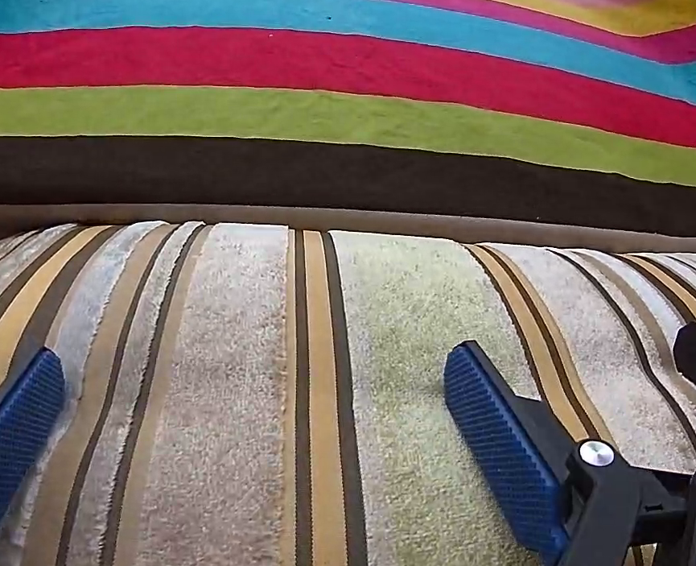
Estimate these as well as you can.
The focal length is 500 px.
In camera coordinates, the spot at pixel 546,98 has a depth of 30 centimetres.
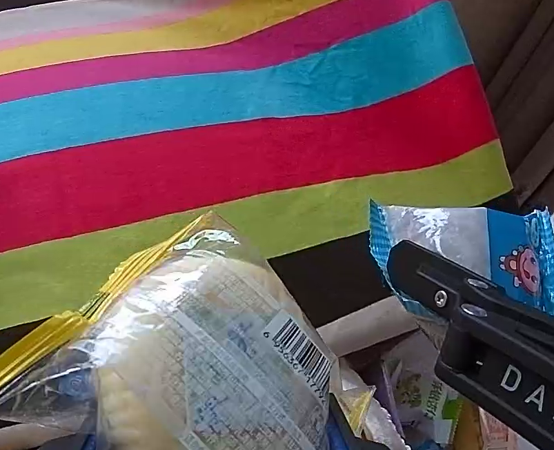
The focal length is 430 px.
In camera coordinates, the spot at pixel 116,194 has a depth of 22 centimetres.
